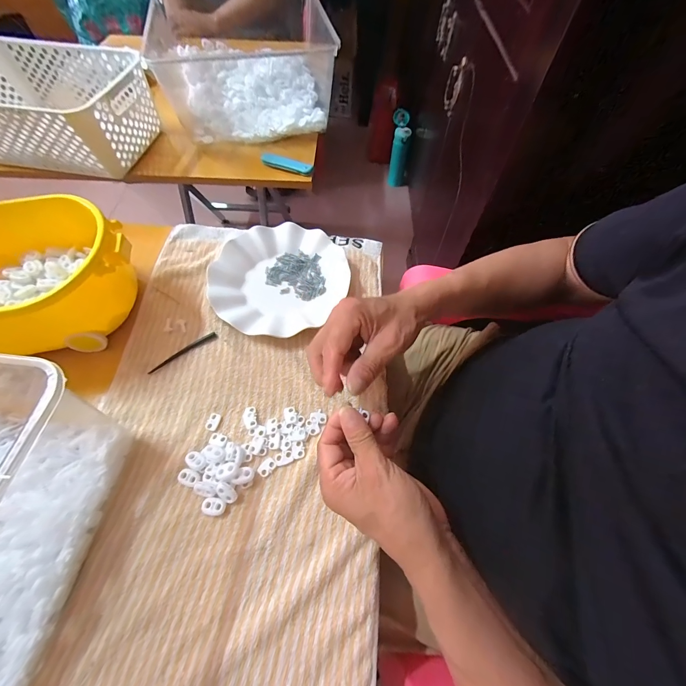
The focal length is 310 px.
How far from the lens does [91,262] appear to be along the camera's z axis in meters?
0.316

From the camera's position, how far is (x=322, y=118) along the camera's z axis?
594 millimetres

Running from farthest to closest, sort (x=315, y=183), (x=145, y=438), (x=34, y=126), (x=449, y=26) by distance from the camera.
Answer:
(x=315, y=183), (x=449, y=26), (x=34, y=126), (x=145, y=438)

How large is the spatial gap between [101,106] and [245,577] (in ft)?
2.165

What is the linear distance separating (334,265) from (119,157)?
1.417 feet

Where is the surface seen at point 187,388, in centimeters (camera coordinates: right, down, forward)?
(-17.9, 5.3, 35.6)

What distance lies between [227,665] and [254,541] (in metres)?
0.084

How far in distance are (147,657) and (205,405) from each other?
8.28 inches

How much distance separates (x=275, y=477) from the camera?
31.4 cm

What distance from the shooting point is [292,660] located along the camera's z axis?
250 millimetres

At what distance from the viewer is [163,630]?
26.0 centimetres

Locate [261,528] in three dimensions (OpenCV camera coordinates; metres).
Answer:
(-0.077, 0.176, 0.293)

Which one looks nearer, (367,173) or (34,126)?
(34,126)

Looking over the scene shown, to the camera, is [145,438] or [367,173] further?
[367,173]

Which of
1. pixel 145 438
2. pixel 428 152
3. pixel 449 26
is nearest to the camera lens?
pixel 145 438

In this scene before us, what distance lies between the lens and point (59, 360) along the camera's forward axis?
0.359 metres

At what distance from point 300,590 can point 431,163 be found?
1.363 m

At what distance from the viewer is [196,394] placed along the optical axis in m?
0.354

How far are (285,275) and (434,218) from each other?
1.136m

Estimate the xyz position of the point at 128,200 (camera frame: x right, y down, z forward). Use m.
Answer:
(-0.578, -0.383, 0.834)

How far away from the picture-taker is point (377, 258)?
449 millimetres

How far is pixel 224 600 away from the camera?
26.8cm

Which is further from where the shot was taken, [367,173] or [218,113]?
[367,173]
